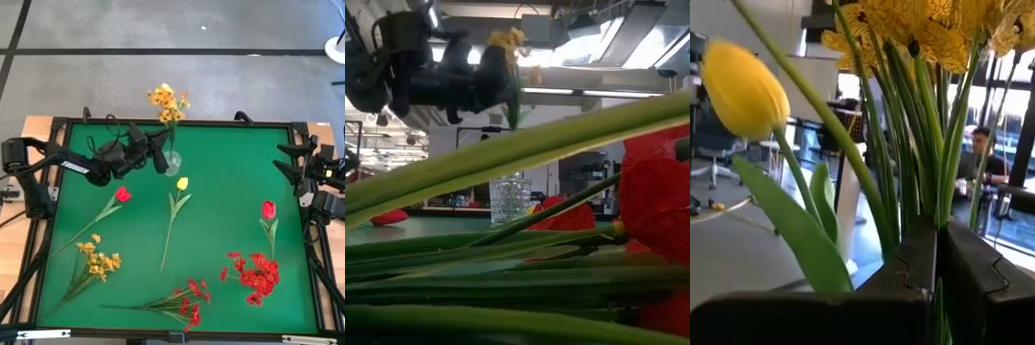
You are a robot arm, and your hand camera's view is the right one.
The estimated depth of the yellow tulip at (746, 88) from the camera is 0.156 m.
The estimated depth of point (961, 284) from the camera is 0.070 m.
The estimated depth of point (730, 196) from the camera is 3.919 m.
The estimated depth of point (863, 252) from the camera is 2.719 m.
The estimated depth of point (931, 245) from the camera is 0.077 m.
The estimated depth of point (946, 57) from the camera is 0.102 m.
